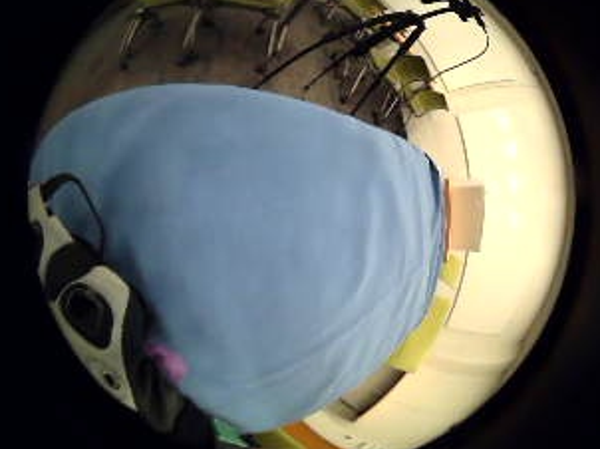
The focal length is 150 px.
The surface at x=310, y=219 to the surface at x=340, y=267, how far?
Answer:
Best guess: 4.7 cm.
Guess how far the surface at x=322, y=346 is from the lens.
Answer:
The surface at x=322, y=346 sits about 11.3 cm away.
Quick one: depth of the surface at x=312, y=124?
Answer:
Depth: 9.7 cm.
